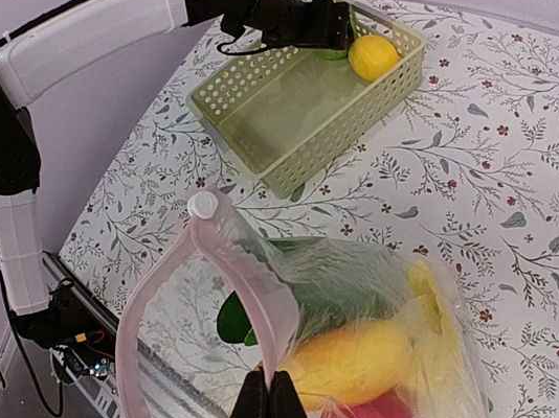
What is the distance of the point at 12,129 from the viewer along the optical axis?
24.3 centimetres

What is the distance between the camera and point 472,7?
0.490 m

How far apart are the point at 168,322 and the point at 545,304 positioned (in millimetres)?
471

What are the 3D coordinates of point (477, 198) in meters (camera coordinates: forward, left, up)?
(0.381, -0.236, 0.012)

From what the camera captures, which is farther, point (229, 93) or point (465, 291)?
point (229, 93)

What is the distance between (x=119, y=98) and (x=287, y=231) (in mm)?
470

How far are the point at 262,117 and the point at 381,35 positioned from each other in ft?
0.722

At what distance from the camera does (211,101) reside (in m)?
0.526

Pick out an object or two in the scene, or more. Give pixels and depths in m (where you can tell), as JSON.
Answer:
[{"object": "white slider", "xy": [202, 204], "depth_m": 0.190}, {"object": "zipper", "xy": [241, 266]}]

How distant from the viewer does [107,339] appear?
46.9cm

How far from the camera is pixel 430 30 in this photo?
1.640 feet

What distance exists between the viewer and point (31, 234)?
0.321 metres

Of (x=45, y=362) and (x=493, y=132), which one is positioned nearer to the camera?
(x=493, y=132)

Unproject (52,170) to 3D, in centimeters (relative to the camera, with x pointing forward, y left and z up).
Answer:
(58.7, 43.4, 7.2)

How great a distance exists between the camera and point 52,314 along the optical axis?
1.351ft

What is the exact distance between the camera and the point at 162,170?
1.889 feet

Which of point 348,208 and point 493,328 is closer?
point 493,328

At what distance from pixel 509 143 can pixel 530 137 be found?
0.111 feet
